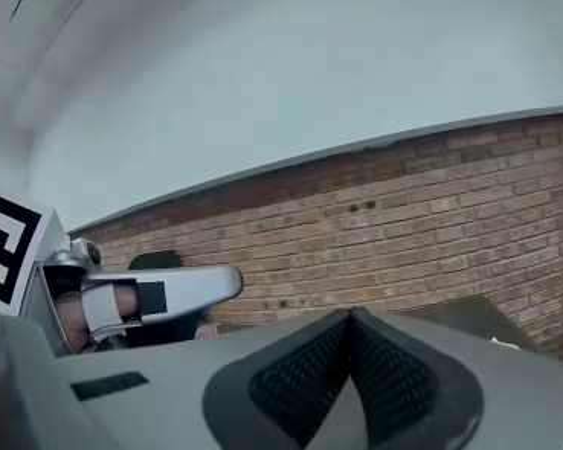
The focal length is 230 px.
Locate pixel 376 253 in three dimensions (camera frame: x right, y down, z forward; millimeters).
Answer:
(349, 117, 822)

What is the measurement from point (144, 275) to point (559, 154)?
121.8 cm

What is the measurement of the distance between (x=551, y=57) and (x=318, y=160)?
1.074 metres

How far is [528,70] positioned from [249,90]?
1.124 metres

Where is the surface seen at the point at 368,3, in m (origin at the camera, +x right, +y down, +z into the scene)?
(0.295, -0.917, 0.657)

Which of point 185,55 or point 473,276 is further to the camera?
point 185,55

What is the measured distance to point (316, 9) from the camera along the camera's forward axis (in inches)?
29.85

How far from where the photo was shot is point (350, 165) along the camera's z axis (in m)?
0.851

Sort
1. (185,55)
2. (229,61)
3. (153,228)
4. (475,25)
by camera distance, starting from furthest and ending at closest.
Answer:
(153,228) > (185,55) > (229,61) > (475,25)

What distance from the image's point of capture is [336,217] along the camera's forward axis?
34.85 inches

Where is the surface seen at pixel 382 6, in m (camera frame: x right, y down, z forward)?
(0.346, -0.888, 0.633)

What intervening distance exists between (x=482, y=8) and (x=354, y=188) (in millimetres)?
955

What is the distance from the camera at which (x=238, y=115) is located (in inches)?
36.32

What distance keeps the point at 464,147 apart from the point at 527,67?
0.411 m

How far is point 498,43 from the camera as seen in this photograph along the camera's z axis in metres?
0.442

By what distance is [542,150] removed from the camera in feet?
1.611

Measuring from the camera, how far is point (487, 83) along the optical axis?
1.601 ft

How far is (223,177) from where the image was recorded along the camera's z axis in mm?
968

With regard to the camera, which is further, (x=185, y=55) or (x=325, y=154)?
(x=185, y=55)

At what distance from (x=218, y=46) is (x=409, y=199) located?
3.781 ft

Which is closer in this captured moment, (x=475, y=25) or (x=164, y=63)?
(x=475, y=25)

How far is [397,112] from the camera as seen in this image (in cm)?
64.4

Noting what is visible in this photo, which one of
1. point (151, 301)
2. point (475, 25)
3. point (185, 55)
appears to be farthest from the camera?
point (185, 55)
